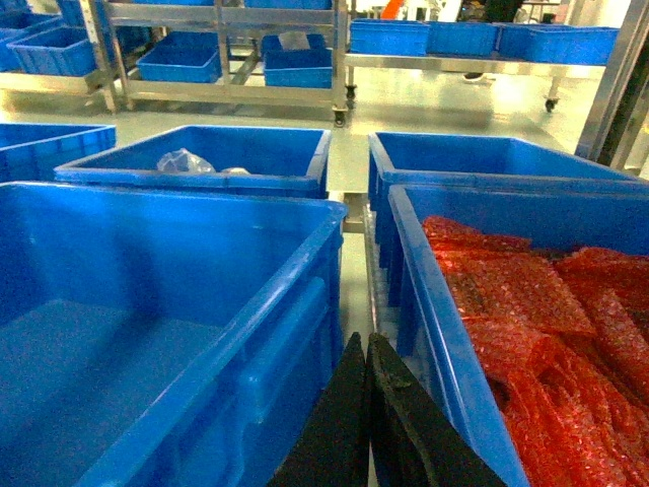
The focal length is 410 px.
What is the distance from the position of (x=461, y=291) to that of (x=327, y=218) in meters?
0.17

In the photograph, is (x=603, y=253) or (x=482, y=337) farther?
(x=603, y=253)

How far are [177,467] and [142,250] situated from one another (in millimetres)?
355

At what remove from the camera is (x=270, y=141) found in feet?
3.10

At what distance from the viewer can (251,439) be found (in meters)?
0.21

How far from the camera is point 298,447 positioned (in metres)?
0.06

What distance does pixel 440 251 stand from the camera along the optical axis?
1.525 ft

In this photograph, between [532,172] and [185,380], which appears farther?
[532,172]

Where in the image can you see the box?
[152,305]

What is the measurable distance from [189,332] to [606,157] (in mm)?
791

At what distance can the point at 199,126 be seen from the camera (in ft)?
3.09

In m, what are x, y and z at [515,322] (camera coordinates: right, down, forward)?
(0.163, 0.063, 0.359)

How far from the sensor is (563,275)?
0.44 m

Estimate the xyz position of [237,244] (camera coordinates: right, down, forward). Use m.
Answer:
(-0.096, -0.008, 0.414)

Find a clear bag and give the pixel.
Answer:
[183, 161]

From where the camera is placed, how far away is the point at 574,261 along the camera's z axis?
0.44 m

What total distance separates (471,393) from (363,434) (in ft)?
0.41

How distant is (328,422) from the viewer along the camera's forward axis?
0.07m

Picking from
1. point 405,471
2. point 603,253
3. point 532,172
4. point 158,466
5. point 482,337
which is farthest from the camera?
point 532,172
